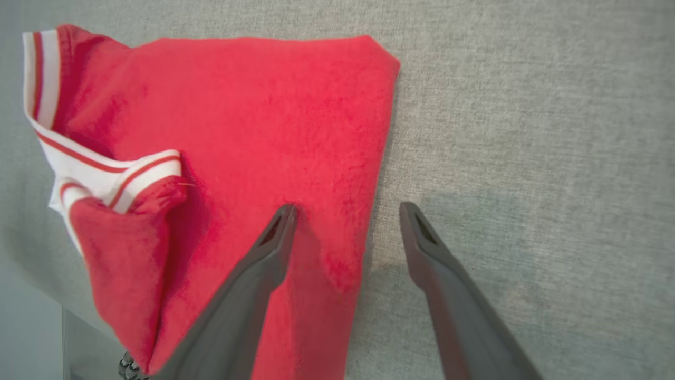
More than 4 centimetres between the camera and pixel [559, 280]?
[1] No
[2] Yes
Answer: 2
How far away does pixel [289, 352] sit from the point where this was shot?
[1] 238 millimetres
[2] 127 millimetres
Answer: 2
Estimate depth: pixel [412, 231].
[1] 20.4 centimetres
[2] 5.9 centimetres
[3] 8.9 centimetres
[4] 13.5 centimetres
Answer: 3
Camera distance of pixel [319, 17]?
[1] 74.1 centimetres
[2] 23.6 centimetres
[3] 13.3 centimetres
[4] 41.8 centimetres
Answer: 3
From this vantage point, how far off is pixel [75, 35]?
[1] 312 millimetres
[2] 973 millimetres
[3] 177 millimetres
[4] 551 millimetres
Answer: 3
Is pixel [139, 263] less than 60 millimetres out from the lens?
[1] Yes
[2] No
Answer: 2
